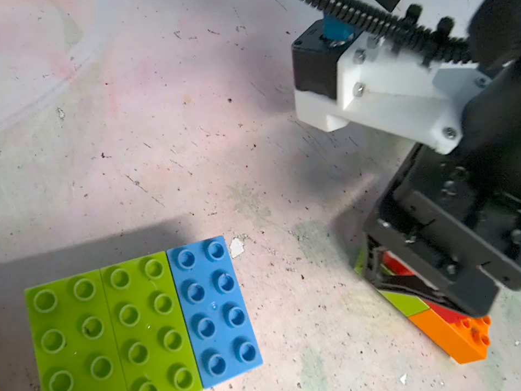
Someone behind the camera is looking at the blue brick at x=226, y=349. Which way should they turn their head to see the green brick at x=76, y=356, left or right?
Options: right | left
left
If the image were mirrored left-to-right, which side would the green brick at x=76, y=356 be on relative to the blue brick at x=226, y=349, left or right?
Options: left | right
right
